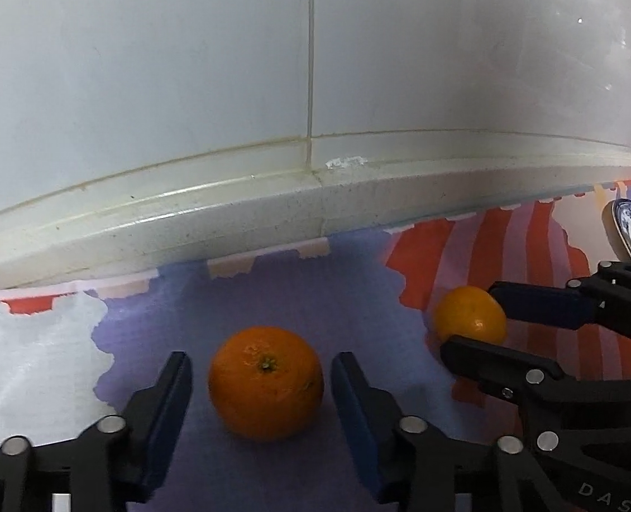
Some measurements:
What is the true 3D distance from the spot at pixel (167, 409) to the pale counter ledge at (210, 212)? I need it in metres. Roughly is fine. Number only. 0.09
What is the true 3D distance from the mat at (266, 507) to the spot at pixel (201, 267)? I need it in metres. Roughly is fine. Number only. 0.11
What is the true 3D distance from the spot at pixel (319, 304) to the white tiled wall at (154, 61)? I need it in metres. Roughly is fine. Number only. 0.13
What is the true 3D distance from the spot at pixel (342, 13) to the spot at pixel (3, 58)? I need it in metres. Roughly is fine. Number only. 0.14
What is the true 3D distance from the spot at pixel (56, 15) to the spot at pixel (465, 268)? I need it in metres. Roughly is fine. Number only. 0.23
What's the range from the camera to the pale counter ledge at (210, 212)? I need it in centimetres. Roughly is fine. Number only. 15
